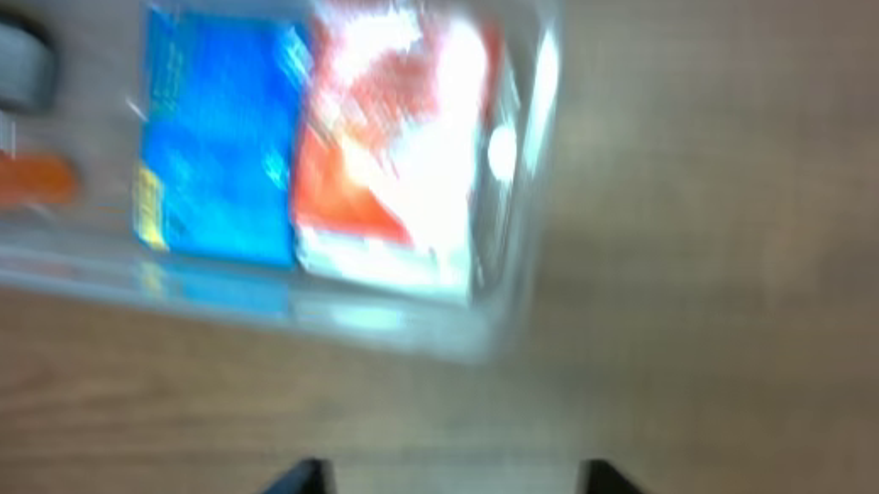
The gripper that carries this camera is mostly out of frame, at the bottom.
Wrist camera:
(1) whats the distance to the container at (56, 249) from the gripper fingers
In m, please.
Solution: 0.331 meters
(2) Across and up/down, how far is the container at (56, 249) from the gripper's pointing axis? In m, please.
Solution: left: 0.233 meters, down: 0.042 meters
